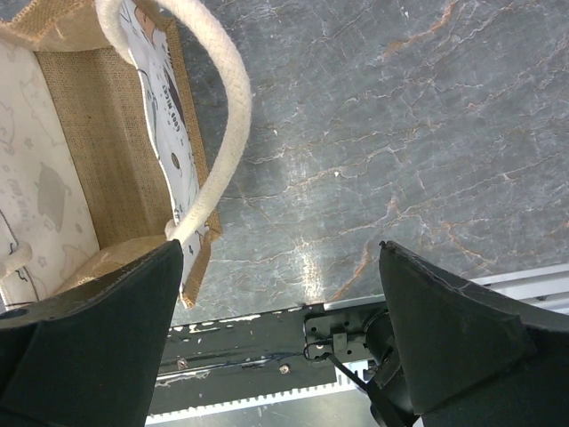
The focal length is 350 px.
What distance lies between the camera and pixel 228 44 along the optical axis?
12.4cm

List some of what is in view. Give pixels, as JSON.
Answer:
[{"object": "cream rope handle", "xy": [238, 116]}]

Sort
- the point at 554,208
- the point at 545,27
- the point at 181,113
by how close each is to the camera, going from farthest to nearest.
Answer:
the point at 554,208, the point at 545,27, the point at 181,113

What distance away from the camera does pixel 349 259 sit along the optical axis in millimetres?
404

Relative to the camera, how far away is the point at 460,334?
8.3 centimetres

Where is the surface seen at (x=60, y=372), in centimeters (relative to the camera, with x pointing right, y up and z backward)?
(-4.4, -3.1, -6.8)

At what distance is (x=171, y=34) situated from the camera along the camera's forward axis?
325 mm

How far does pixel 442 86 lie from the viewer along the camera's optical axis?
0.366m

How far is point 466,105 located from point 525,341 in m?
0.376

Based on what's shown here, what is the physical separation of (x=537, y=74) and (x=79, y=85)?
0.474 meters

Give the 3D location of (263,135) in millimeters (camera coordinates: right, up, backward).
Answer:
(-21, 82, -361)

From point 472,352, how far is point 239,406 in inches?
16.79

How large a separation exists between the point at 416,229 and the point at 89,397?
1.251 ft

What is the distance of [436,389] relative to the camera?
0.096m

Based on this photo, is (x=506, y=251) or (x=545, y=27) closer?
(x=545, y=27)

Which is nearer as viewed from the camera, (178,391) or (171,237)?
(171,237)

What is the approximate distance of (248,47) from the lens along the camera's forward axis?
0.339 m

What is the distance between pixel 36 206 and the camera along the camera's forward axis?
26.8 centimetres
